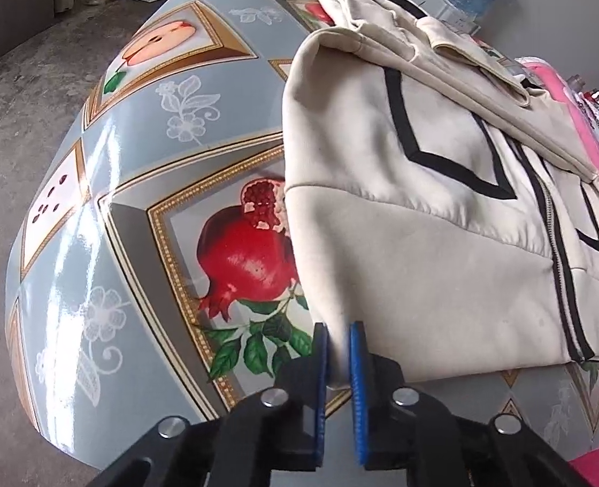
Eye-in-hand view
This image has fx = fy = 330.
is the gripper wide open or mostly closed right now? it's mostly closed, with just a narrow gap between the fingers.
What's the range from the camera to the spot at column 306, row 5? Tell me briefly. That's 0.307m.
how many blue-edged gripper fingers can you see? there are two blue-edged fingers.
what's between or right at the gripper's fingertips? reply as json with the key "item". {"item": "edge of a cream garment with black trim"}
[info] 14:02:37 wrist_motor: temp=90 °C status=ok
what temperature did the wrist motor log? the wrist motor logged 90 °c.
